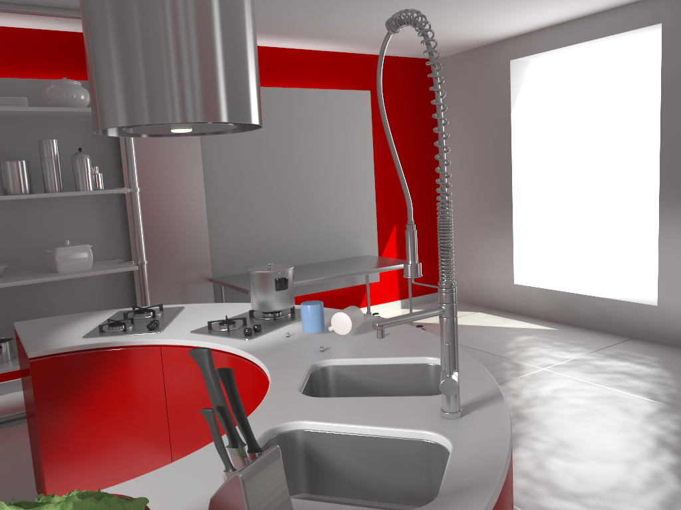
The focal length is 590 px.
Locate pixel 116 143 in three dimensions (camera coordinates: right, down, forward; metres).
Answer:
(-1.63, -0.81, 4.29)

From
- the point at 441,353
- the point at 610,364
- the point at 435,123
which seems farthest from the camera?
the point at 435,123

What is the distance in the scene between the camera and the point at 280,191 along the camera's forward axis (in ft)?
16.6

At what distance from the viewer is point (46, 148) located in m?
3.63

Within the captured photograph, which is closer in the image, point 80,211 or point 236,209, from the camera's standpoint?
point 80,211

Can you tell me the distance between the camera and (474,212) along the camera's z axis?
605 centimetres

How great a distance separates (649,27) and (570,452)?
3263 mm

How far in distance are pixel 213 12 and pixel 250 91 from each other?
0.99 ft

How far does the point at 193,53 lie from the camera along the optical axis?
2017 millimetres

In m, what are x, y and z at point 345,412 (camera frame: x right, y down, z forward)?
(0.01, 0.38, 1.41)

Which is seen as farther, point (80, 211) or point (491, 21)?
point (491, 21)

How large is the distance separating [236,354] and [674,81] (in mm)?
3894

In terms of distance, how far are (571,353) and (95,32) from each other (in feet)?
12.7

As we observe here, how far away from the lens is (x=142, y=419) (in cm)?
222

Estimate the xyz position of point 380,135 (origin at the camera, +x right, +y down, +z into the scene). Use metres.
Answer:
(0.41, -1.20, 5.94)

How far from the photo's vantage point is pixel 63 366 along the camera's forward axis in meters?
2.15

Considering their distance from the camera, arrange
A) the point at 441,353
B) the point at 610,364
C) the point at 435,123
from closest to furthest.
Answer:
the point at 441,353 < the point at 610,364 < the point at 435,123

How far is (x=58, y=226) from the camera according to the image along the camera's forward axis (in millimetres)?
4131

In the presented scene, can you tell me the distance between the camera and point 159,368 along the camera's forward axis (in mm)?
2184

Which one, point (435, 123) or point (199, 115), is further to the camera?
point (435, 123)

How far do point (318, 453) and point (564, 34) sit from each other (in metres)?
4.68

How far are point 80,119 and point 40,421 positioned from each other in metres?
2.55

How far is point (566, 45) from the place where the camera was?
16.2 ft
